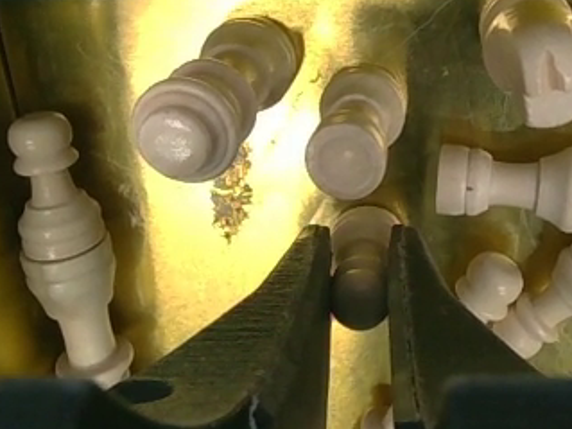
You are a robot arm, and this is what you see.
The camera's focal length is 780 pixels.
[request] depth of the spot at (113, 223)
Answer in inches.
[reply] 7 in
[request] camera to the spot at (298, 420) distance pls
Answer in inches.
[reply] 3 in
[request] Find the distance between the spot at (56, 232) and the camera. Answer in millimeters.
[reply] 160 mm
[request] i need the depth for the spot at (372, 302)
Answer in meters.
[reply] 0.13 m
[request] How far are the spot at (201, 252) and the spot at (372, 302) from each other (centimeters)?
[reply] 5 cm
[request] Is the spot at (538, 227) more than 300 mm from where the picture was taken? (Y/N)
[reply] N
